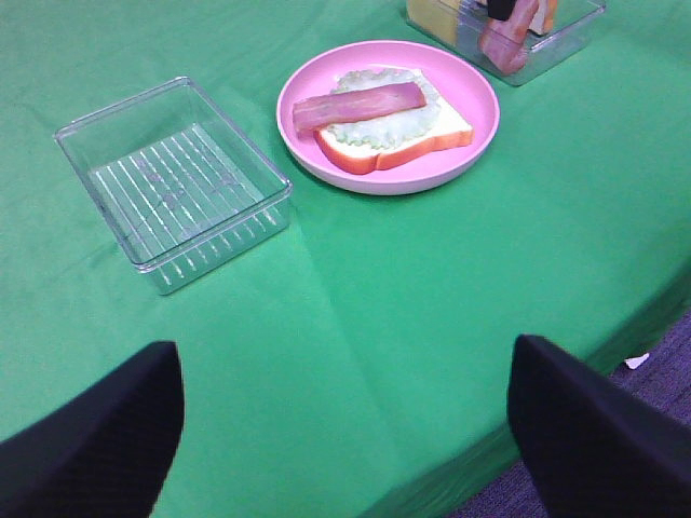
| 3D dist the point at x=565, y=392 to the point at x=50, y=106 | 62.0 centimeters |
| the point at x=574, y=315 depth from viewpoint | 40.1 centimeters |
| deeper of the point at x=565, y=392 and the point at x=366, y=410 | The point at x=366, y=410 |
